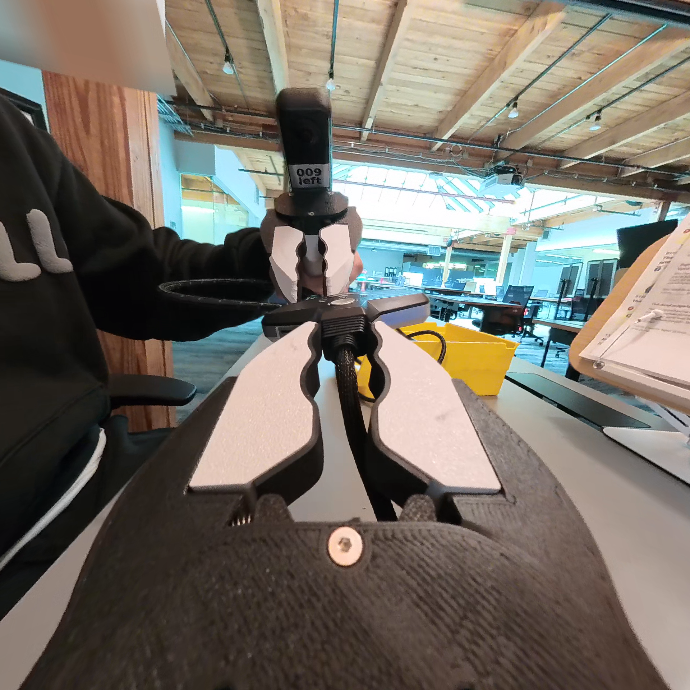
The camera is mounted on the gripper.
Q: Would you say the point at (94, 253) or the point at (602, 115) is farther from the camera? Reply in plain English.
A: Ranking the point at (94, 253) and the point at (602, 115) by depth, the farther comes out as the point at (602, 115).
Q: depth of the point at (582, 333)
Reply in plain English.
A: The range from the camera to the point at (582, 333) is 43.6 cm.
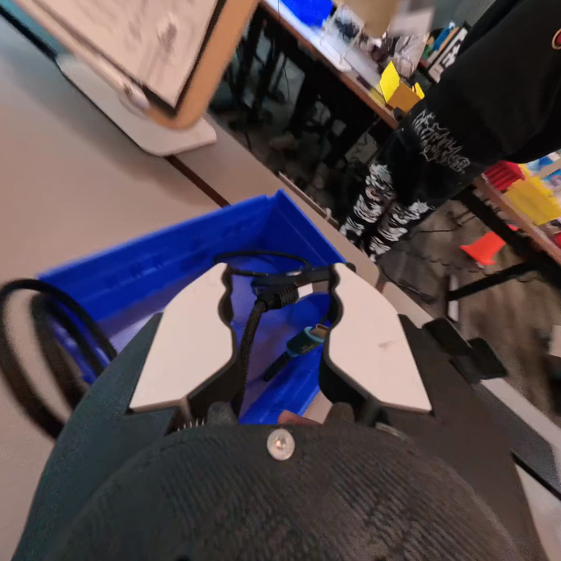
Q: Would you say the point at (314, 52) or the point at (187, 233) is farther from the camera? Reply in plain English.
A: Ranking the point at (314, 52) and the point at (187, 233) by depth, the farther comes out as the point at (314, 52).
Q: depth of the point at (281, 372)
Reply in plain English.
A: The range from the camera to the point at (281, 372) is 30.4 cm.
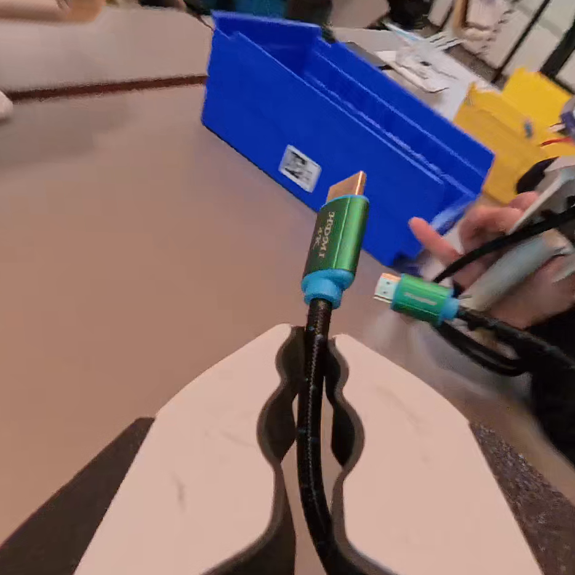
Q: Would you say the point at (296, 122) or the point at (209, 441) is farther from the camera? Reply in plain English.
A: Ranking the point at (296, 122) and the point at (209, 441) by depth, the farther comes out as the point at (296, 122).
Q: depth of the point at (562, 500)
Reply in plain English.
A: The range from the camera to the point at (562, 500) is 7.1 cm.
